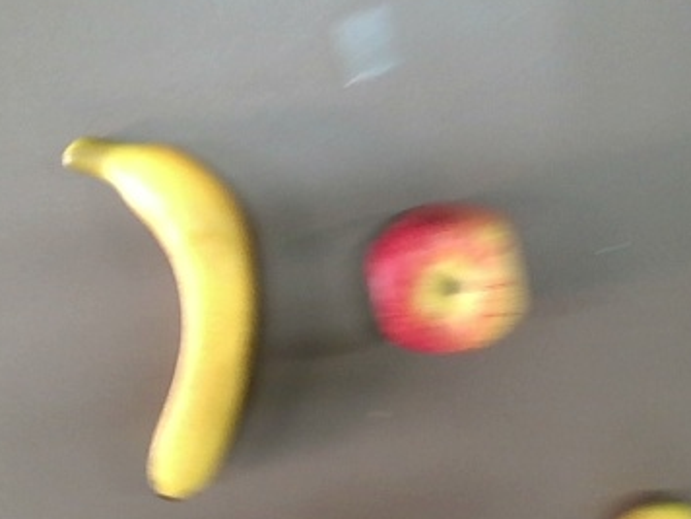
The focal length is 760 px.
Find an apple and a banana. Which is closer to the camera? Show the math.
Apple: at (447, 278), depth ≈ 33.0 cm
Banana: at (197, 308), depth ≈ 36.4 cm
Comparison: 33.0 < 36.4
Closer: apple
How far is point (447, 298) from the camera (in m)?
0.332
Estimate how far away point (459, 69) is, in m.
0.361
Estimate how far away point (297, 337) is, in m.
0.399
